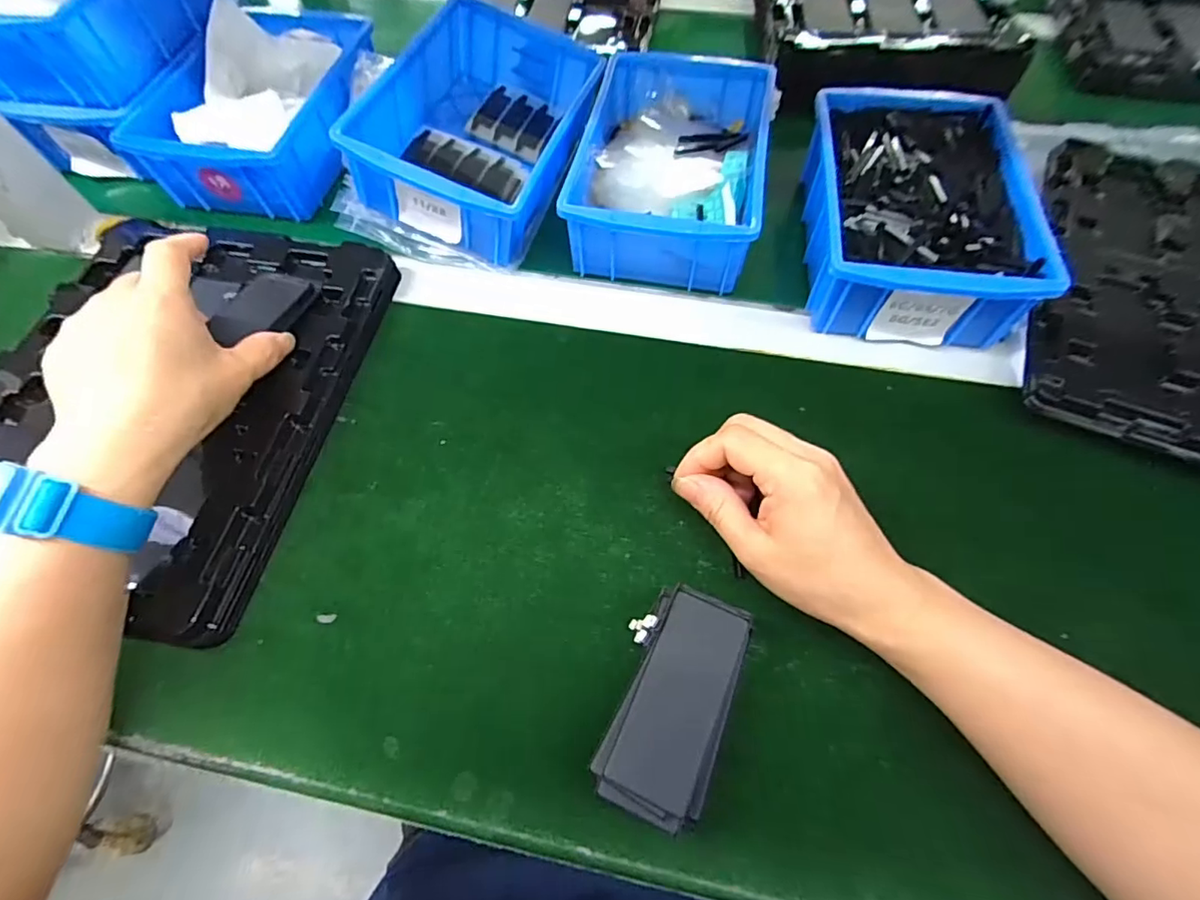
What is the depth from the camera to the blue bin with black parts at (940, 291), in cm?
39.3
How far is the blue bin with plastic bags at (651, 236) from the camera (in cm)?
42.8
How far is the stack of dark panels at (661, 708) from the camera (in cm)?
26.1
